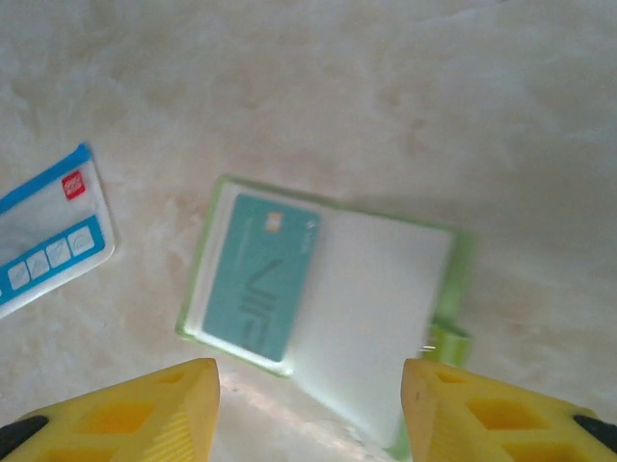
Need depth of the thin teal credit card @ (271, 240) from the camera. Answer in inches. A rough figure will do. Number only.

8

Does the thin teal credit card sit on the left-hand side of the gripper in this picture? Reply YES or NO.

YES

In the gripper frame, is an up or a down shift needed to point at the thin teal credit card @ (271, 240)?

down

